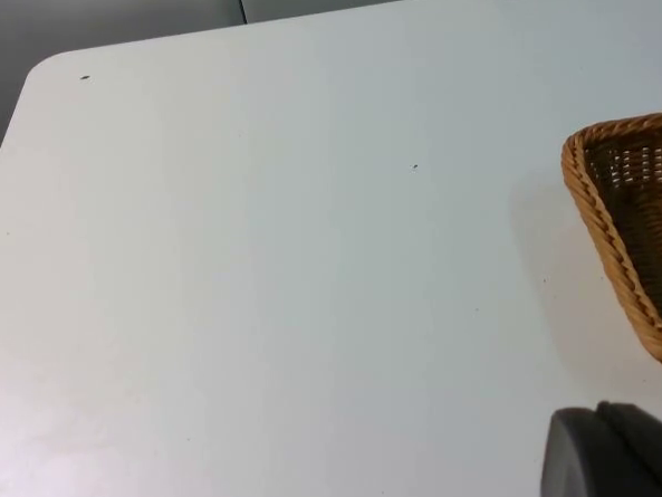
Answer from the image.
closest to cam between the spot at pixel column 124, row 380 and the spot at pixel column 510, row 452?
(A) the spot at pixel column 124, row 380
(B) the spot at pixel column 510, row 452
B
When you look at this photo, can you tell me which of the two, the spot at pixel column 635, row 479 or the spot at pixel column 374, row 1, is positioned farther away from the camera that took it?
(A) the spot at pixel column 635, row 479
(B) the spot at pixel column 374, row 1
B
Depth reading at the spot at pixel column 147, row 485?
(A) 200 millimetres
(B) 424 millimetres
B
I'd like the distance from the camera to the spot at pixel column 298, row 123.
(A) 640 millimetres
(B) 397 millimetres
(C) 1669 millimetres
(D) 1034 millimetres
A
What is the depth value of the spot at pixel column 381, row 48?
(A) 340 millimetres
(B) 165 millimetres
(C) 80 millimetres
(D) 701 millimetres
D
